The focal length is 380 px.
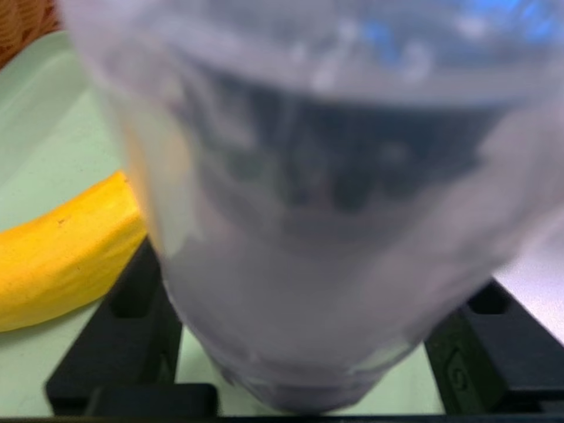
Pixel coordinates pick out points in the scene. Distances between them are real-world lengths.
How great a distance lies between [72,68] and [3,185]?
0.303 feet

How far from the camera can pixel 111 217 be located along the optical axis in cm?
13.9

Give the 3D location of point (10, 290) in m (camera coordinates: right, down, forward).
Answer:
(-0.094, 0.027, 0.124)

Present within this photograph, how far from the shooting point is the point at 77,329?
151mm

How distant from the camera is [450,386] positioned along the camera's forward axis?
12.6 cm

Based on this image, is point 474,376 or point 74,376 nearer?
point 74,376

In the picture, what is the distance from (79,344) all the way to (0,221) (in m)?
0.113

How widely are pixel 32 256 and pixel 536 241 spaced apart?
0.229 m

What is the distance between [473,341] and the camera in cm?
11.3

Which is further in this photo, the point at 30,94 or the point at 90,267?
the point at 30,94

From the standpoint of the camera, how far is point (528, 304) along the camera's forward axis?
0.587ft

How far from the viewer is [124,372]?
93 mm

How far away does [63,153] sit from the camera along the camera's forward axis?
0.647 feet

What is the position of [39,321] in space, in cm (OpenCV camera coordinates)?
(-9.4, 4.3, 14.0)

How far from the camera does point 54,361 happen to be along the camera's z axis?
0.472ft

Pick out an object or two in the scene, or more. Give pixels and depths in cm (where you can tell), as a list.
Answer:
- banana [16, 264]: 12.7 cm
- clear container [321, 235]

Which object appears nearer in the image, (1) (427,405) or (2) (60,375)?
(2) (60,375)

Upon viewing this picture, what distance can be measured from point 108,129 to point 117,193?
0.250ft
